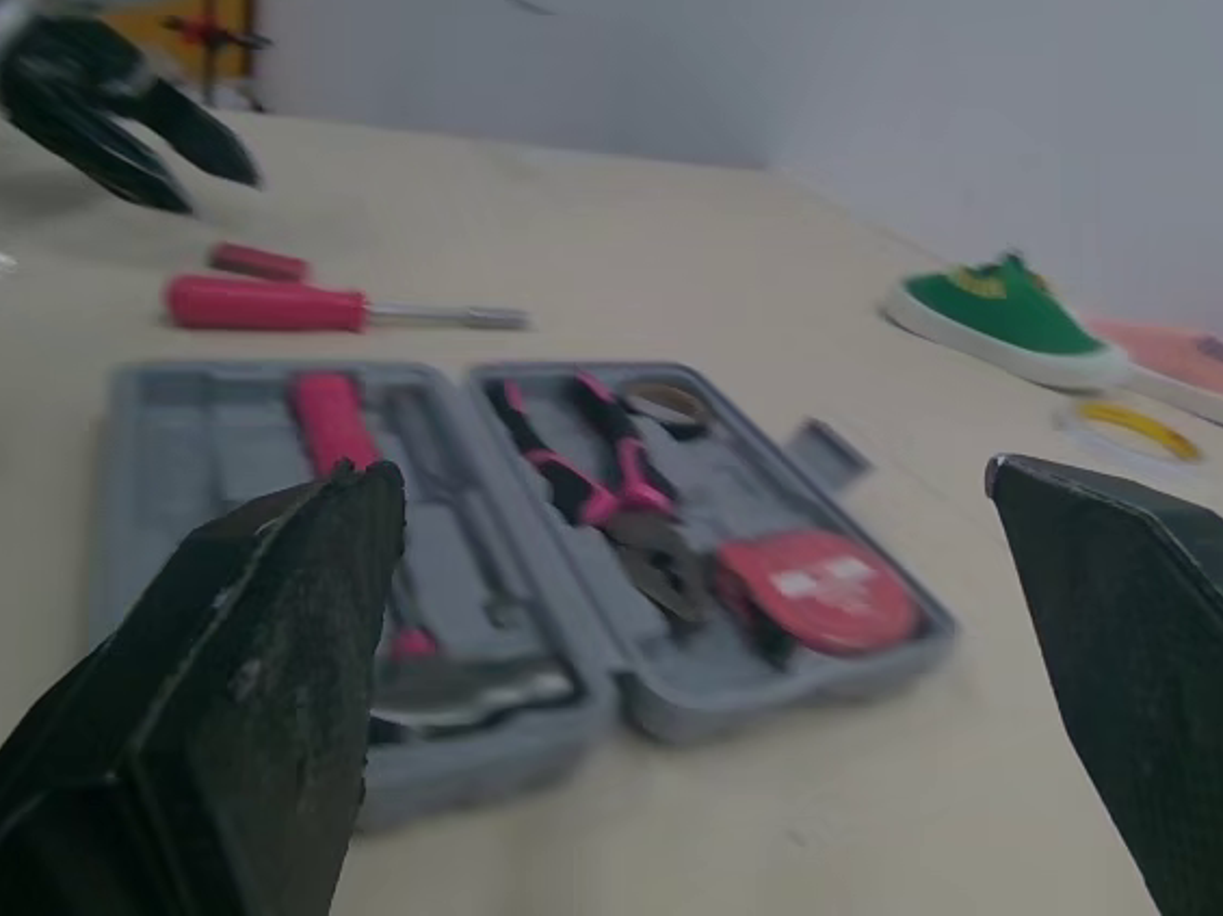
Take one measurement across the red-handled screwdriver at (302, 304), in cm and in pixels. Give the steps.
Physical size ~ 17.3 cm
Edges: (165, 301), (524, 311)
Size in pixels = sqrt((524 - 165)**2 + (311 - 301)**2) = 359 px
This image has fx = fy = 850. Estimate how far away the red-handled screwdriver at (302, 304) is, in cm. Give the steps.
Distance = focal length * physical size / size in pixels = 850 * 17.3 / 359 = 41.0 cm
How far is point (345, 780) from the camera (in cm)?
7.7
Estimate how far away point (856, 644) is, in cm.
25.7
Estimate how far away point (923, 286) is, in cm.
63.4
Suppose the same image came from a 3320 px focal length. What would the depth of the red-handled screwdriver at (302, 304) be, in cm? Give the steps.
Distance = focal length * physical size / size in pixels = 3320 * 17.3 / 359 = 160.0 cm
